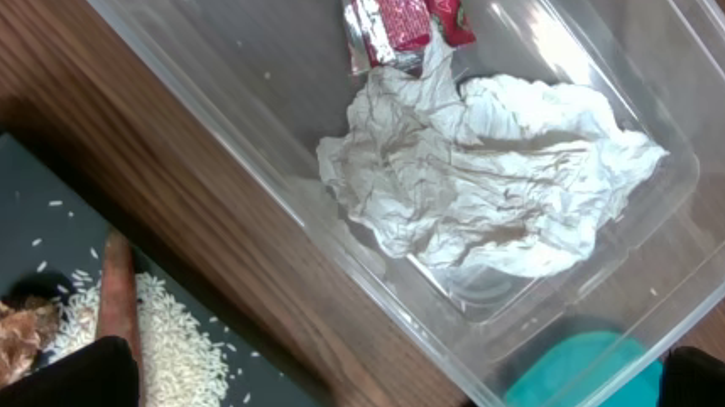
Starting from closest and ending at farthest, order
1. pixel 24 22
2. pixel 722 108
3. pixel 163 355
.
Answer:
1. pixel 722 108
2. pixel 24 22
3. pixel 163 355

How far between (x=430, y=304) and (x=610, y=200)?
0.401 feet

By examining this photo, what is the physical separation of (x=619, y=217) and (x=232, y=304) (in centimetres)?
23.9

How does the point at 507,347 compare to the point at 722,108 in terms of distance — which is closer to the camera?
the point at 722,108

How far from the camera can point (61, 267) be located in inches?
12.54

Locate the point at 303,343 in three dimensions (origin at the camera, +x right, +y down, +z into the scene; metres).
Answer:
(-0.035, 0.084, 0.339)

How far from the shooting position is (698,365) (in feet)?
0.27

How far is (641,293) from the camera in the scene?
339 millimetres

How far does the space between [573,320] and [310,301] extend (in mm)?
163

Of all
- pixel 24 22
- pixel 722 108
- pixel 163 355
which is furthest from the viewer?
pixel 163 355

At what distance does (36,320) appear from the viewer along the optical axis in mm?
308

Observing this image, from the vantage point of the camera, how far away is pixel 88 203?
0.31 metres

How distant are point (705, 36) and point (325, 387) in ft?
0.92

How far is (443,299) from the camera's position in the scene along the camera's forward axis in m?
0.33

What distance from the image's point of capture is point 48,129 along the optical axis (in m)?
0.31

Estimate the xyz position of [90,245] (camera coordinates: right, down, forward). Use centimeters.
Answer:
(-15.0, 2.3, 31.7)

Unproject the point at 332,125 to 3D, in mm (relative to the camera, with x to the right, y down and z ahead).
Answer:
(-17, -44, 312)

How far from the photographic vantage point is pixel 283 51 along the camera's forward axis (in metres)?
0.30

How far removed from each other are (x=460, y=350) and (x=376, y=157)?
13.4 cm

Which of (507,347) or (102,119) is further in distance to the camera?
(507,347)

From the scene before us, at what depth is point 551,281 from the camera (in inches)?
13.05

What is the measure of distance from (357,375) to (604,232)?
0.577 feet
